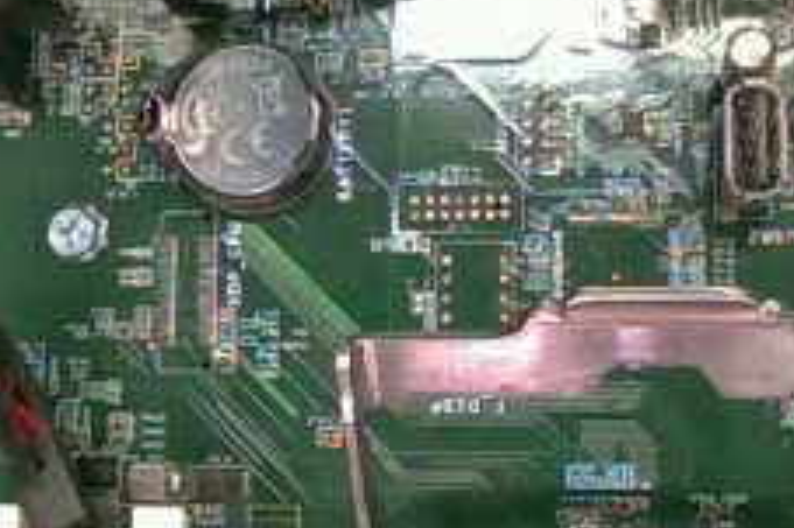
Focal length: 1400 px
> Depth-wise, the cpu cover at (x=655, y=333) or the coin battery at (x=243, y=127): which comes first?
the cpu cover
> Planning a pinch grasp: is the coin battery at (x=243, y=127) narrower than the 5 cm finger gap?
yes
